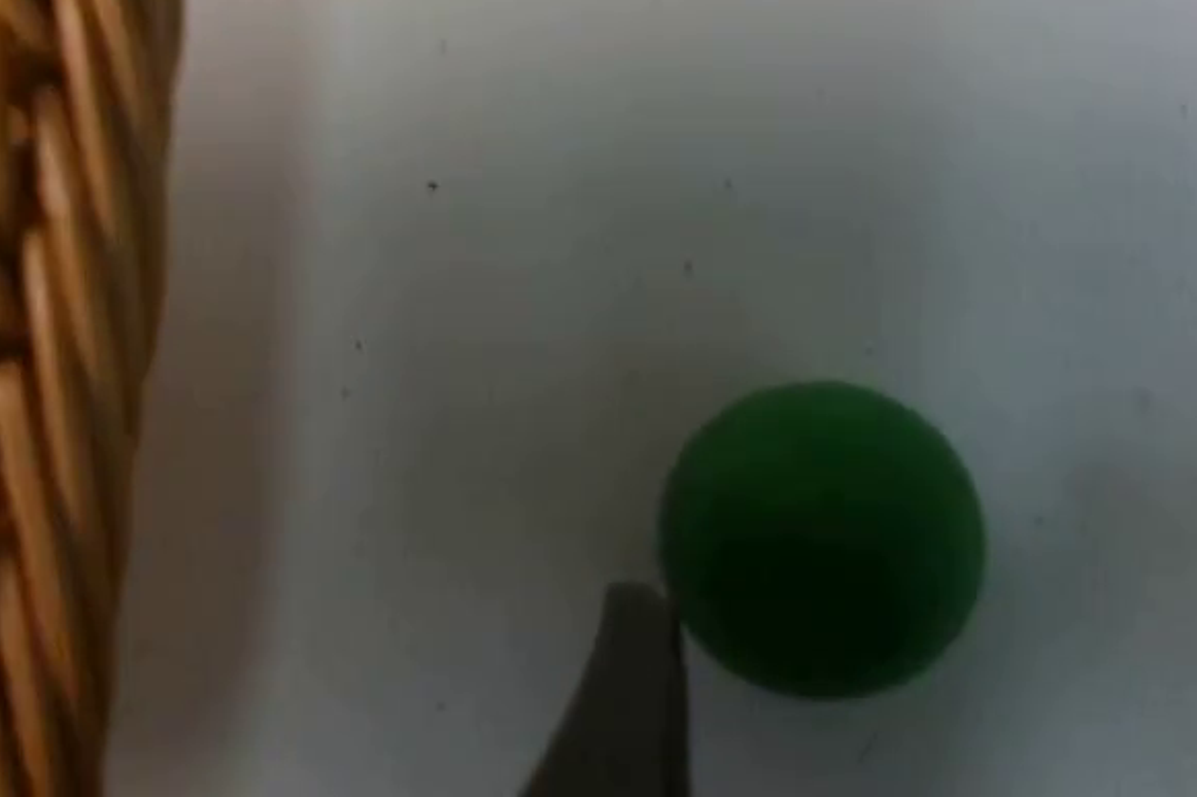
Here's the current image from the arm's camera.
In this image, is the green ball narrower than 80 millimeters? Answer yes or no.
Yes.
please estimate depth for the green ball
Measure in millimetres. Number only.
163
